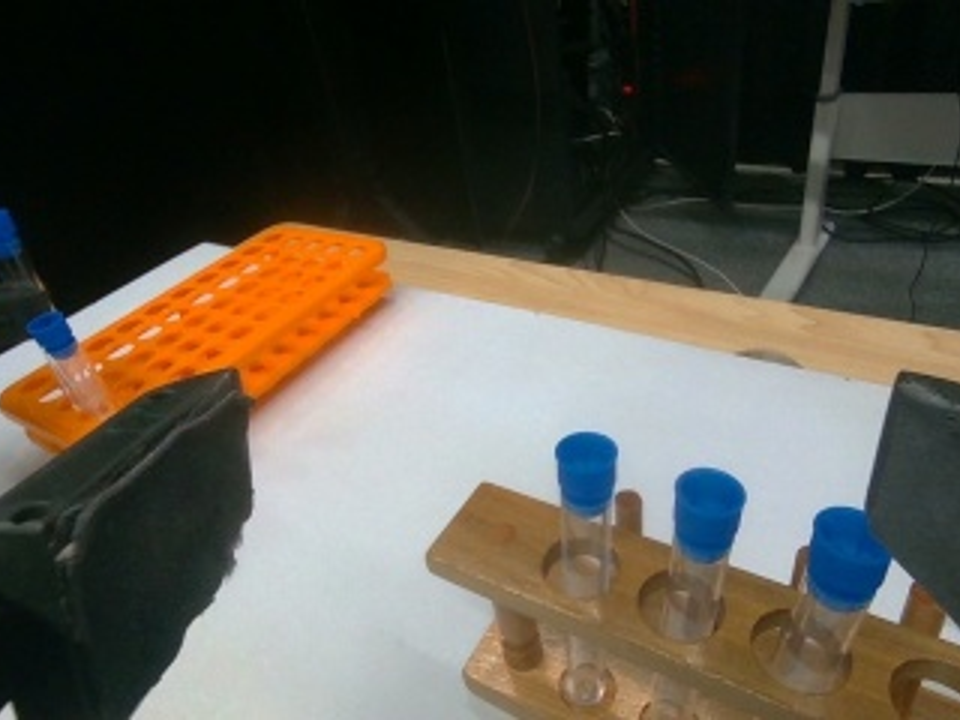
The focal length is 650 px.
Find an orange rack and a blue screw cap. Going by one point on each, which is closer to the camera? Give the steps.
Orange rack: at (256, 313), depth ≈ 42.7 cm
Blue screw cap: at (847, 550), depth ≈ 13.6 cm
Comparison: 13.6 < 42.7
Closer to the camera: blue screw cap
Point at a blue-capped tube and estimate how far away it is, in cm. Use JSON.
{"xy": [586, 451], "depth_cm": 17.2}
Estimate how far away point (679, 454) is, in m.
0.333
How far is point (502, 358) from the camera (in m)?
0.426
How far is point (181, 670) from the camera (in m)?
0.277
